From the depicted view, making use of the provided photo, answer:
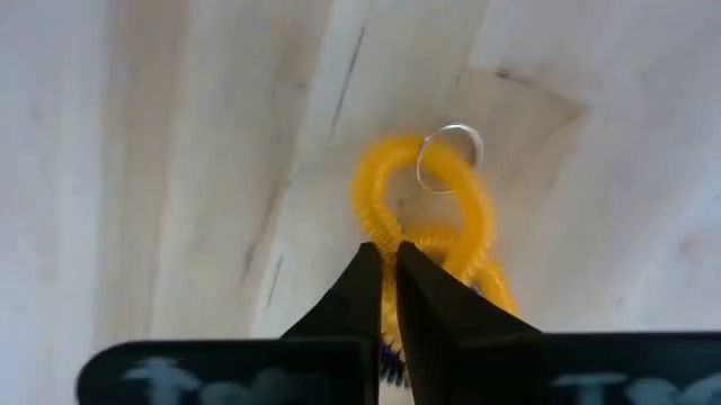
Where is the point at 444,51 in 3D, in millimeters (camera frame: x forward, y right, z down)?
(115, 27, -47)

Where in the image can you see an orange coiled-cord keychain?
(423,219)

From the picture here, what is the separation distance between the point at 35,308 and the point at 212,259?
9.2 centimetres

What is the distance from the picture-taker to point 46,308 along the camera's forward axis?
16.3cm

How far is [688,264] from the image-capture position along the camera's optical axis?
129mm

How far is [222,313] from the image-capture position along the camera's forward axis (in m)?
0.155

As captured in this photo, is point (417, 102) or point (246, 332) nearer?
point (417, 102)

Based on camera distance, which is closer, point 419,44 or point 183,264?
point 419,44

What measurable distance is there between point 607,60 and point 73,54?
0.580 ft

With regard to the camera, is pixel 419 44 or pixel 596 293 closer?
pixel 419 44

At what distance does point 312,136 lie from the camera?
0.419 feet

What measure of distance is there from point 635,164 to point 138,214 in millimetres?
181

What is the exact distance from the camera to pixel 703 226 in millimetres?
125

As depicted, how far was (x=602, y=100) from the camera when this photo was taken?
0.379ft

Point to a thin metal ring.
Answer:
[448,158]

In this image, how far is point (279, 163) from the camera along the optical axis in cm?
13.2

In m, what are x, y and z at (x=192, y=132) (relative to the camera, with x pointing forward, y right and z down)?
(0.131, -0.060, -0.025)

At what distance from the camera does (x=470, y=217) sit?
119 mm

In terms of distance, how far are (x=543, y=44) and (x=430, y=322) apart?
0.308 ft
